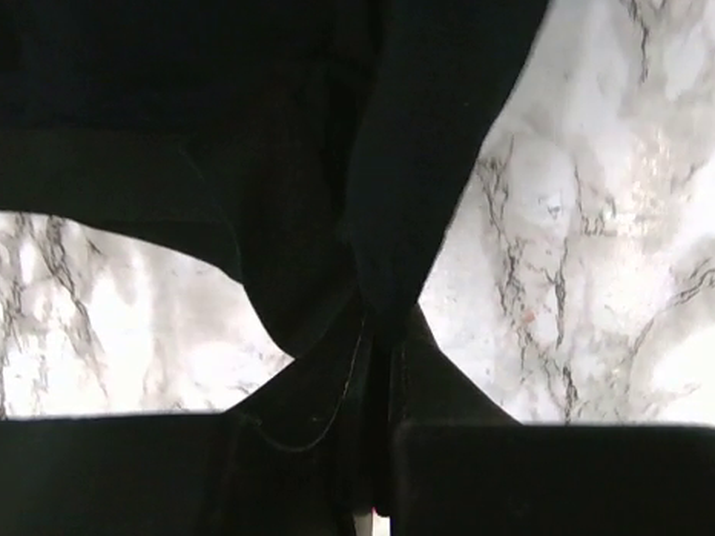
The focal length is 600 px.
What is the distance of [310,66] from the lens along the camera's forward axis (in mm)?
227

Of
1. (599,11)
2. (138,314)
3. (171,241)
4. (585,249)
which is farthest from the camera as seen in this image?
(138,314)

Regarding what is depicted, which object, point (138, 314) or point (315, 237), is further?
point (138, 314)

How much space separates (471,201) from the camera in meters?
0.240

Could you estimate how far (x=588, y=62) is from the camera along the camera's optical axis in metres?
0.214

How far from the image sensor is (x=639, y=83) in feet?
0.696

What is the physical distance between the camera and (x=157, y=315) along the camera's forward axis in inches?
11.36

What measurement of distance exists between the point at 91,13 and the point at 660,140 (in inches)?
8.83

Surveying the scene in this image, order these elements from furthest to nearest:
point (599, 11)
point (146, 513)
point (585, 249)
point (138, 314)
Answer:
point (138, 314)
point (585, 249)
point (599, 11)
point (146, 513)

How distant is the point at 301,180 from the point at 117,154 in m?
0.077

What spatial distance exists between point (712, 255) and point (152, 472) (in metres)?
0.246

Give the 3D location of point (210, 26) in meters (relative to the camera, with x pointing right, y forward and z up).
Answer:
(-0.055, 0.229, 0.092)

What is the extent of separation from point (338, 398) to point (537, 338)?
188 millimetres

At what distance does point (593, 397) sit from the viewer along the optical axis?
0.840 feet

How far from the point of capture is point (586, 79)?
0.216m

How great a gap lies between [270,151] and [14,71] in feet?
0.379

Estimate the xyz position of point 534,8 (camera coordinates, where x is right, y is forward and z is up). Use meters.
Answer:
(0.064, 0.206, 0.093)

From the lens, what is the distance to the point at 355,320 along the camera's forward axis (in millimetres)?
118

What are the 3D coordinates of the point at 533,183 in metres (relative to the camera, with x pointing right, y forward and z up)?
(0.070, 0.233, 0.034)

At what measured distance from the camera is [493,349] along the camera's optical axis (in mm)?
259

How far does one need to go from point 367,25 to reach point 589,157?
0.099 metres

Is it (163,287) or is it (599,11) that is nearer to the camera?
(599,11)
